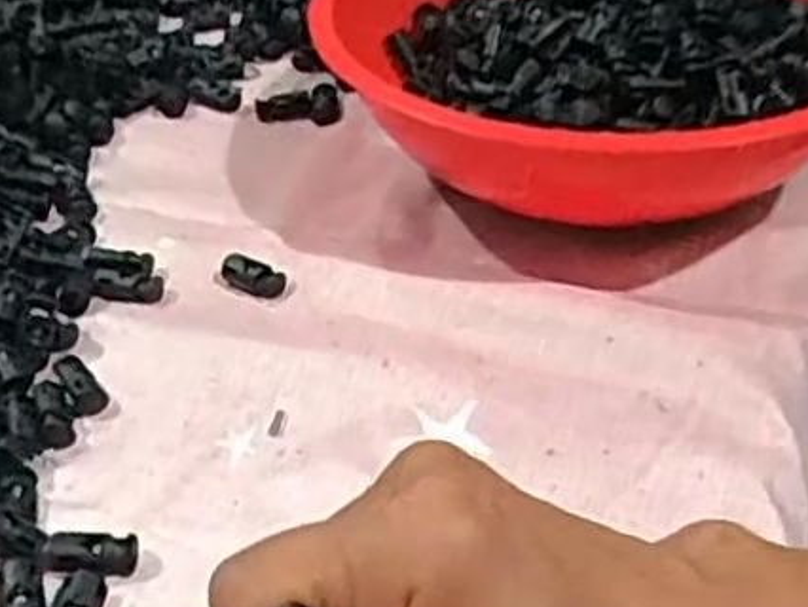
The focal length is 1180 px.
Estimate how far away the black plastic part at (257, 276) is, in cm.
48.6
